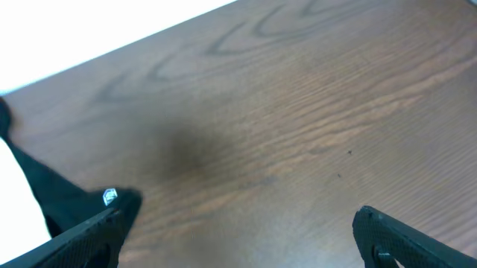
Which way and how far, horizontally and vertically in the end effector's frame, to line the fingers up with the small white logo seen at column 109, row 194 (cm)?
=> 16.7 centimetres to the left; 13.3 centimetres down
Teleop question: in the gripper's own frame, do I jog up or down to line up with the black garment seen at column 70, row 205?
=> down
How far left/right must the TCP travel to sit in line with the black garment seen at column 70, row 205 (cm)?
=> 21.4 centimetres to the left
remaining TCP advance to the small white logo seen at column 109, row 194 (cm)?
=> 17.1 centimetres
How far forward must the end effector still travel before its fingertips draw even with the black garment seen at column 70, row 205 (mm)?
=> 161 millimetres
